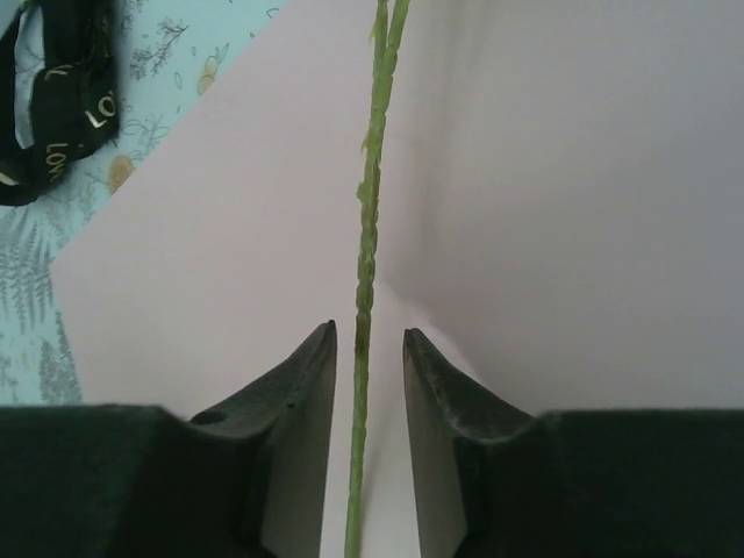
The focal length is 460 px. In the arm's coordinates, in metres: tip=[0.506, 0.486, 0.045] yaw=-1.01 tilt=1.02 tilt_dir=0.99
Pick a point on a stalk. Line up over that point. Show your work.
Stalk: pixel (367, 233)
Spot straight below the gripper: (399, 331)
Offset right in the picture ≈ -0.010 m
Offset up in the picture ≈ 0.036 m
Picture right, in the arm's axes = (cos(yaw), sin(yaw)) = (cos(-1.01), sin(-1.01)) = (0.532, -0.847)
Picture up, in the arm's axes = (-sin(yaw), cos(yaw)) = (0.847, 0.532)
Move = offset right × picture right + offset up × picture up = -0.010 × (0.532, -0.847) + 0.036 × (0.847, 0.532) = (0.025, 0.028) m
Target = tip + move = (0.506, 0.486) + (0.025, 0.028) = (0.531, 0.514) m
Distance to move = √(0.025² + 0.028²) = 0.038 m
Lined up to begin with (within 0.02 m)? 0.038 ≥ 0.02, so no
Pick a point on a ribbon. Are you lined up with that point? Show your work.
Ribbon: pixel (56, 104)
Spot straight below the gripper: (399, 331)
Offset right in the picture ≈ -0.208 m
Offset up in the picture ≈ 0.119 m
Picture right, in the arm's axes = (cos(yaw), sin(yaw)) = (cos(-1.01), sin(-1.01)) = (0.532, -0.847)
Picture up, in the arm's axes = (-sin(yaw), cos(yaw)) = (0.847, 0.532)
Move = offset right × picture right + offset up × picture up = -0.208 × (0.532, -0.847) + 0.119 × (0.847, 0.532) = (-0.010, 0.239) m
Target = tip + move = (0.506, 0.486) + (-0.010, 0.239) = (0.496, 0.725) m
Distance to move = √((-0.010)² + 0.239²) = 0.239 m
Lined up (within 0.02 m)? 0.239 ≥ 0.02, so no
